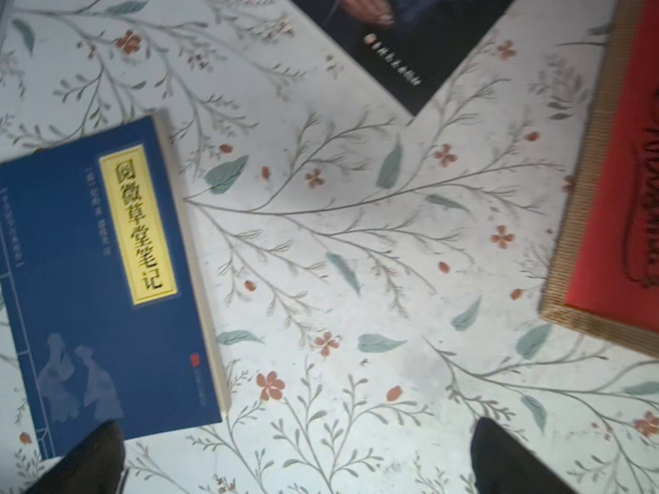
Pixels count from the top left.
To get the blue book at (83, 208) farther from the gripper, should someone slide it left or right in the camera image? Left
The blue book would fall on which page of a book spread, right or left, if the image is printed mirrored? Right
